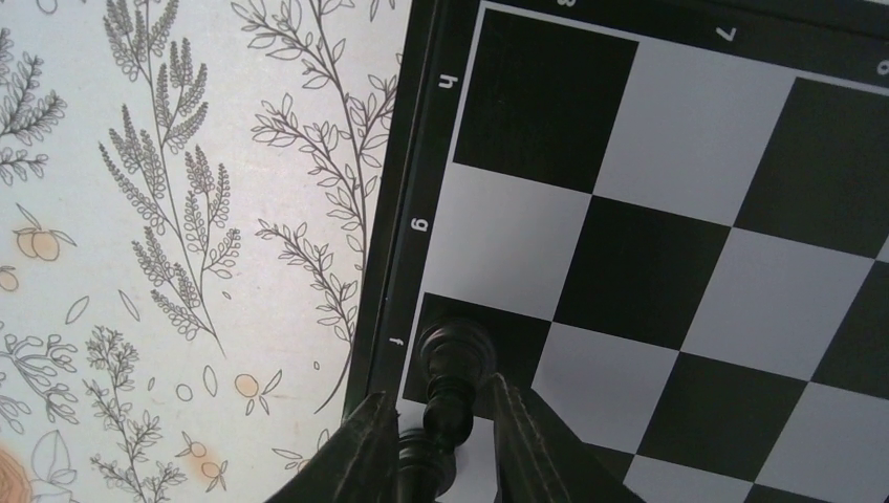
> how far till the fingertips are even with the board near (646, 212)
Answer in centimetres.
About 2.4cm, forward only.
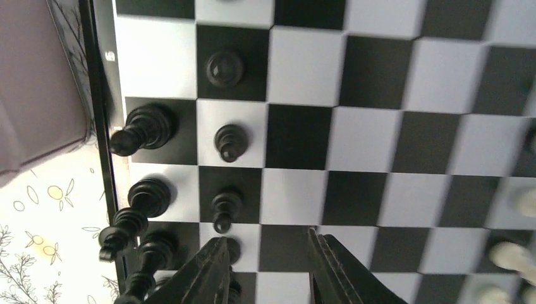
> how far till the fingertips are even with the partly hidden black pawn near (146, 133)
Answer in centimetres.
About 2.7cm, forward only.
